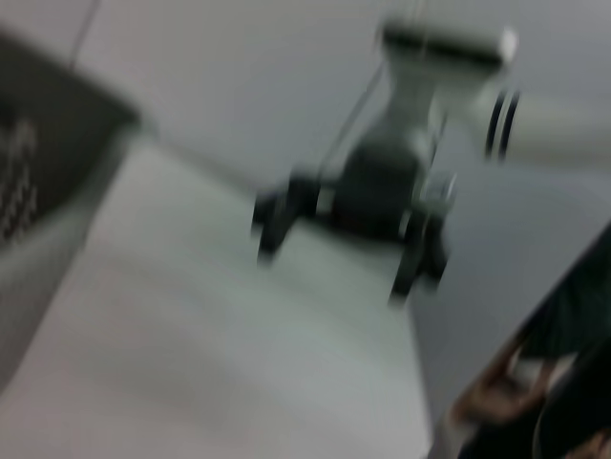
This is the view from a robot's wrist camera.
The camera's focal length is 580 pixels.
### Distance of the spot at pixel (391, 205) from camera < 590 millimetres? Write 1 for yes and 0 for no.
1

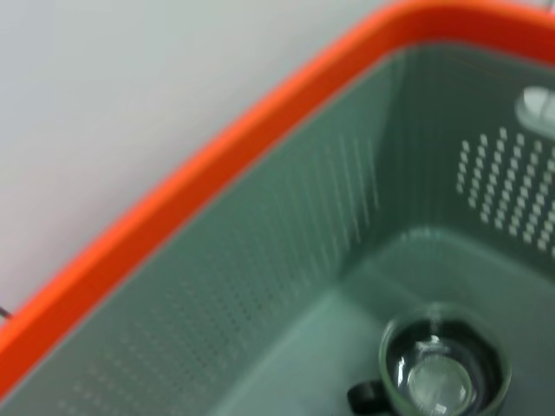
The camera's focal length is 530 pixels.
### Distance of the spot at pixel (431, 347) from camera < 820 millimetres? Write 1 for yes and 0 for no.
1

